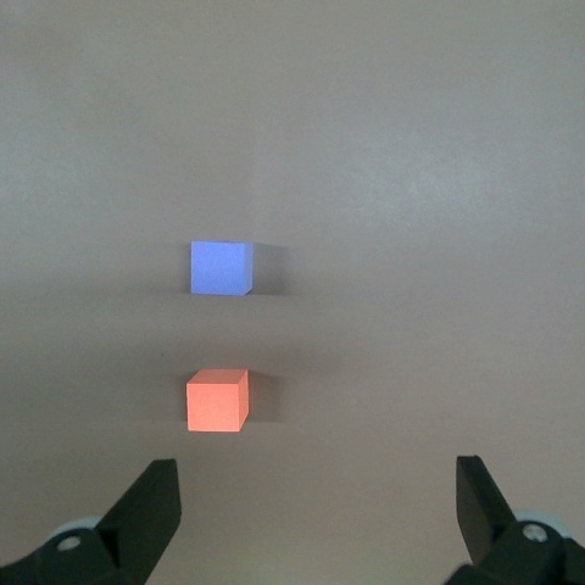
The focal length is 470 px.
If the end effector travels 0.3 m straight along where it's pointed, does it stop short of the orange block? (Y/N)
Y.

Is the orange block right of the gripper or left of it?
Left.

